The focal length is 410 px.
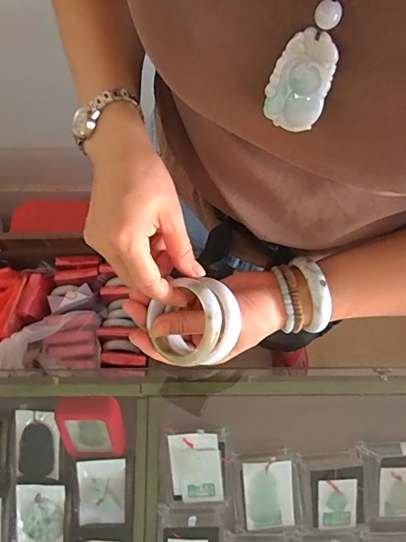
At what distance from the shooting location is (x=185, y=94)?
252 mm

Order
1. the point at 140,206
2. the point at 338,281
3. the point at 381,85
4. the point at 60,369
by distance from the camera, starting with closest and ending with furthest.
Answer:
the point at 381,85 → the point at 140,206 → the point at 338,281 → the point at 60,369

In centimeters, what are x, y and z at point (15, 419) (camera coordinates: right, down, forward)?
(-21.9, 17.3, 47.1)

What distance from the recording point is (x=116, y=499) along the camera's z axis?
0.461m

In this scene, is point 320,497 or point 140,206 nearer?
point 140,206

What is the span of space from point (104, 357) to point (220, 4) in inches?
22.23

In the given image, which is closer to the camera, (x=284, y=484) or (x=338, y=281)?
(x=338, y=281)

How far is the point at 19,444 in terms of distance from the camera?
47.0 centimetres

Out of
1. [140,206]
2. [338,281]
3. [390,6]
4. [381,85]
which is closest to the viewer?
[390,6]

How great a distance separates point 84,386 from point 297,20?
38.8 cm

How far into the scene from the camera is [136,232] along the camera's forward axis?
0.965 feet

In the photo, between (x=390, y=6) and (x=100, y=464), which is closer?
(x=390, y=6)

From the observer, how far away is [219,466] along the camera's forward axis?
0.447 metres

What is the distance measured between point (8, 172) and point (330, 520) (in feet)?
3.173

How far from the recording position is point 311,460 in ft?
1.587

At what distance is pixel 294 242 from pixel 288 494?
292 millimetres

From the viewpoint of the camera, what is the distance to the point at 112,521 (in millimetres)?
463

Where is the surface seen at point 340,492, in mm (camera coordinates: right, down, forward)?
(153, 248, 449)

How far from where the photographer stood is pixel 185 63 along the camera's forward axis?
0.750ft

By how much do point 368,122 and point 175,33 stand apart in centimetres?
11.1

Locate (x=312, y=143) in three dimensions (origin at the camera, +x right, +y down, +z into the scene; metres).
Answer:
(0.064, -0.074, 0.240)

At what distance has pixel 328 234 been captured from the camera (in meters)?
0.344
